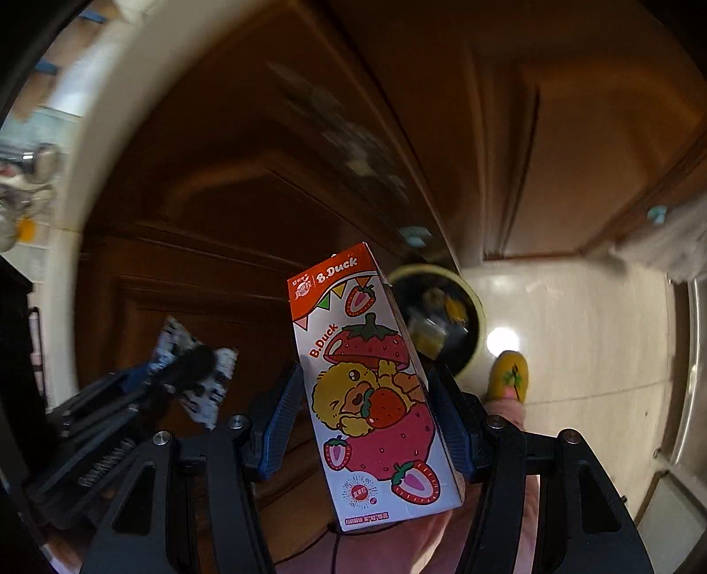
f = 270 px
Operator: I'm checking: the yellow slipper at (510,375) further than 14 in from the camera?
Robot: yep
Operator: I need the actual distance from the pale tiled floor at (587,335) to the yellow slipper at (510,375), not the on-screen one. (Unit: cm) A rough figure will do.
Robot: about 28 cm
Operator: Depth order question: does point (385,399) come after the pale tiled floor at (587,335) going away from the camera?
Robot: nope
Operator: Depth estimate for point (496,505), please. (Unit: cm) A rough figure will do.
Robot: about 4 cm
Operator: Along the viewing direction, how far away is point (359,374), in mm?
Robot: about 111 mm
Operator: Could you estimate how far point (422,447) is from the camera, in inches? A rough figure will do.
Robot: about 4 in
